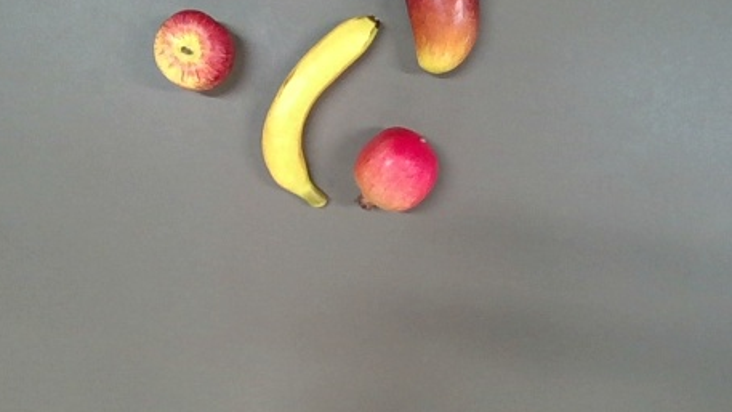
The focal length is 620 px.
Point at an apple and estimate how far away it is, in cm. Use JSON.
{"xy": [196, 52], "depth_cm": 55.7}
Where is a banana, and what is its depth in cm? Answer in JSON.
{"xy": [353, 36], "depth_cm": 58.0}
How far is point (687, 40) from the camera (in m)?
0.608
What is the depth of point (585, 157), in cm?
63.0
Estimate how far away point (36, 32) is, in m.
0.615
